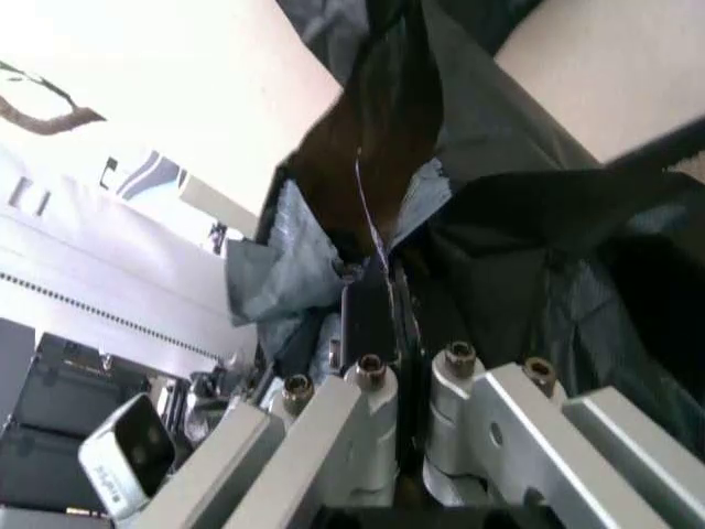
<question>Of the two, the surface at <134, 130> and the surface at <25, 396>, which one is farther back?</question>
<answer>surface at <25, 396></answer>
<question>Of the two, the surface at <116, 281> and the surface at <619, 72>, which one is farther back?</question>
<answer>surface at <116, 281></answer>
<question>Of the two, the surface at <250, 107> and the surface at <297, 342>, which one is farther back?</question>
<answer>surface at <250, 107></answer>
